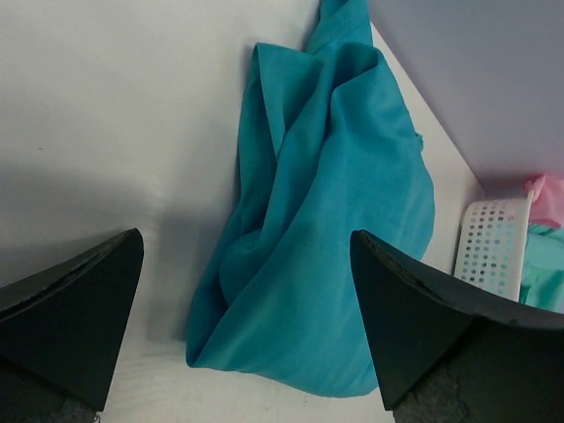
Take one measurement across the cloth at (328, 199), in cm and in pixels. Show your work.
Physical size ≈ 20.7 cm
Opposite edges: (284, 383), (370, 29)
Size in pixels = √((370 - 284)² + (383 - 29)²) = 364 px
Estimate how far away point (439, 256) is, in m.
0.505
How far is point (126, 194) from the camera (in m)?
0.148
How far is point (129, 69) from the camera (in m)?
0.145
